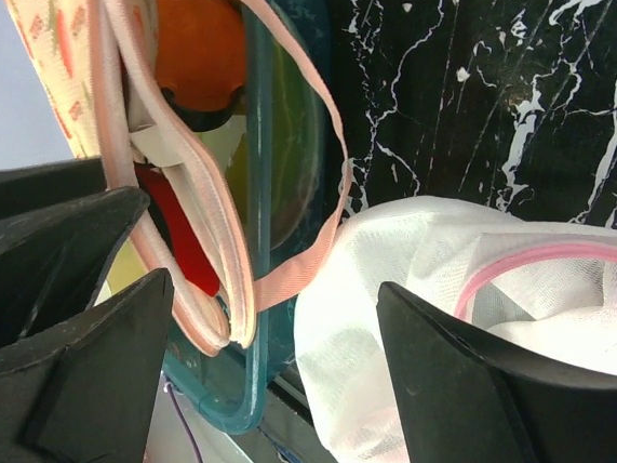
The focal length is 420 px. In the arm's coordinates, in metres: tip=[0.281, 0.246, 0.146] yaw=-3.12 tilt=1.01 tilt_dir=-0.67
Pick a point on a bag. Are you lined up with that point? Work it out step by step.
Bag: at (84, 21)
Going straight down, the gripper lands at: (417, 237)
Error right in the image ~ -0.081 m
Error up in the image ~ 0.095 m
Image right, in the arm's axes = (cos(yaw), sin(yaw)) = (cos(-3.12), sin(-3.12)) = (-1.000, -0.022)
Image up, in the arm's axes = (-sin(yaw), cos(yaw)) = (0.022, -1.000)
Move = error right * image right + error up * image up = -0.081 * (-1.000, -0.022) + 0.095 * (0.022, -1.000) = (0.083, -0.093) m
Target = tip + move = (0.281, 0.246) + (0.083, -0.093) = (0.364, 0.153) m
Distance to move = sqrt(0.083**2 + (-0.093)**2) = 0.125 m
Lined up (within 0.02 m)? 0.125 >= 0.02, so no
